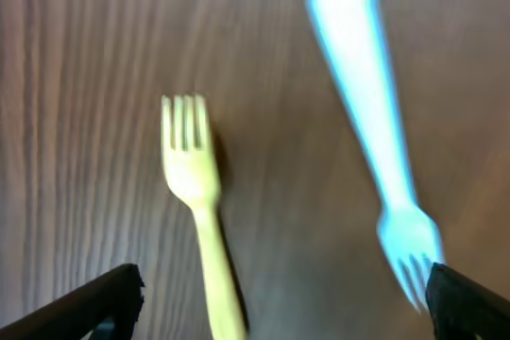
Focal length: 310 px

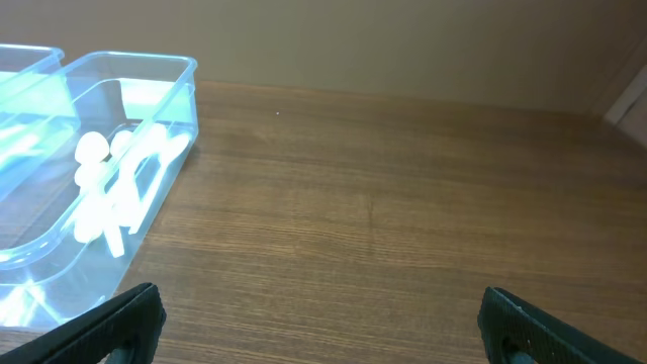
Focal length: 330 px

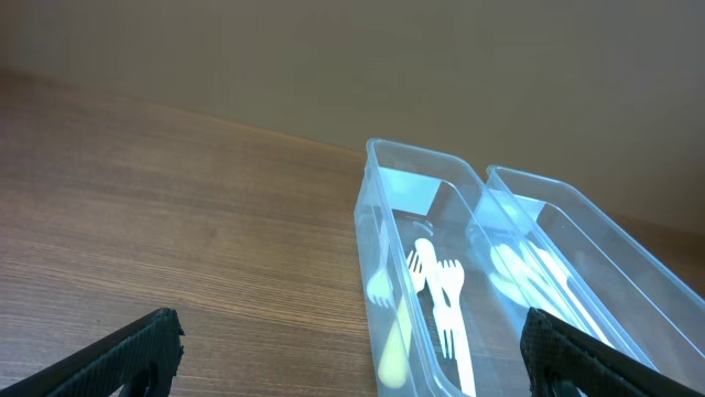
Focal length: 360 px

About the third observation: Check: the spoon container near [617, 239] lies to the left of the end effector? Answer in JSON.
{"value": false}
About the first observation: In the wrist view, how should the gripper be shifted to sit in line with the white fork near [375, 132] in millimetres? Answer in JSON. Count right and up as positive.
{"right_mm": 40, "up_mm": 28}
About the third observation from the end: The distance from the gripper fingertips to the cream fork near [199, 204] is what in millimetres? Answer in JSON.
{"value_mm": 71}
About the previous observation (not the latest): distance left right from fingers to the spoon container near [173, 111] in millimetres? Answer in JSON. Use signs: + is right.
{"right_mm": -156}
